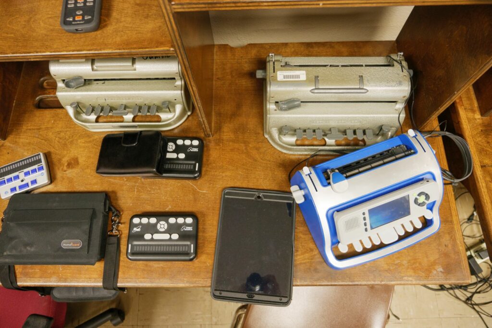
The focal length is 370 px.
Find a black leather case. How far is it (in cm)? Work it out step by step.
Position in the image: (132, 154)
Opposite edges: (98, 160), (165, 149)
Apparent span = √((165 − 98)² + (160 − 149)²) = 68 px
Real span ≈ 16.3 cm
Depth = focal length × real span / apparent span = 370 × 16.3 / 68 = 88.7 cm
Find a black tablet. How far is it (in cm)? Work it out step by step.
Position in the image: (254, 247)
Opposite edges: (251, 302), (259, 190)
Apparent span = √((259 − 251)² + (302 − 190)²) = 112 px
Real span ≈ 26.5 cm
Depth = focal length × real span / apparent span = 370 × 26.5 / 112 = 87.5 cm
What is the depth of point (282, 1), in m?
0.65
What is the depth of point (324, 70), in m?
0.87
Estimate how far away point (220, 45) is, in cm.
106.4
